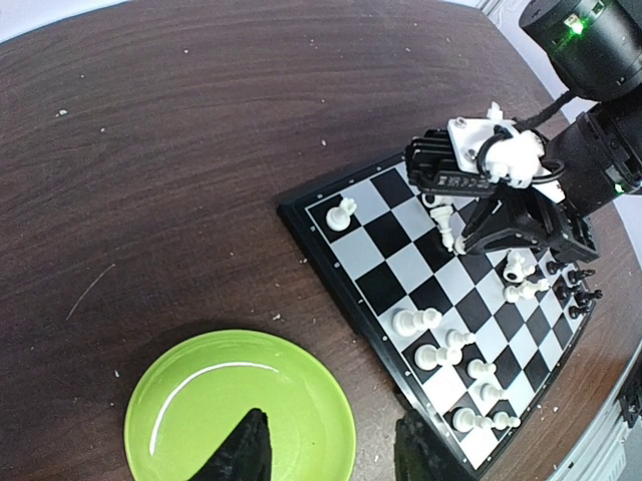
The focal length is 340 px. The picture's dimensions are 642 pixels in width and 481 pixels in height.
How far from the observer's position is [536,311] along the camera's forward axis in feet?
0.951

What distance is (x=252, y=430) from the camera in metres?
0.078

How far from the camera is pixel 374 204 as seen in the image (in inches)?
10.60

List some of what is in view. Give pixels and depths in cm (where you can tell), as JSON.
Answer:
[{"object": "green plate", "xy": [241, 416]}, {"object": "board", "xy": [401, 271], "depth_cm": 25.7}]

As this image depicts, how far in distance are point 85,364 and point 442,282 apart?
278mm

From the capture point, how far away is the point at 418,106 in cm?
35.4

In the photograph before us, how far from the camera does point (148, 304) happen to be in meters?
0.209

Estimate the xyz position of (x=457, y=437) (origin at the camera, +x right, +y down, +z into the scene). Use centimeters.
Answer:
(10.1, 14.8, 22.6)

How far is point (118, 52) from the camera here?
0.264 m

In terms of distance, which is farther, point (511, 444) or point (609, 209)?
point (609, 209)

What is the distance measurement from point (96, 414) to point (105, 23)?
399 millimetres

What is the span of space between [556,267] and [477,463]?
0.221 meters

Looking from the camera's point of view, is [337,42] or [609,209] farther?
[609,209]

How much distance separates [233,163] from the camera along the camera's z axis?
262mm

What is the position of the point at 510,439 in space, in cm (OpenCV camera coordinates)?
(16.0, 16.8, 23.9)

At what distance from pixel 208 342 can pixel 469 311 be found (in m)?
0.206

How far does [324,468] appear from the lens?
19.9 cm

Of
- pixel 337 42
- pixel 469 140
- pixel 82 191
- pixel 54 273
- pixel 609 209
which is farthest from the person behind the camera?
pixel 609 209
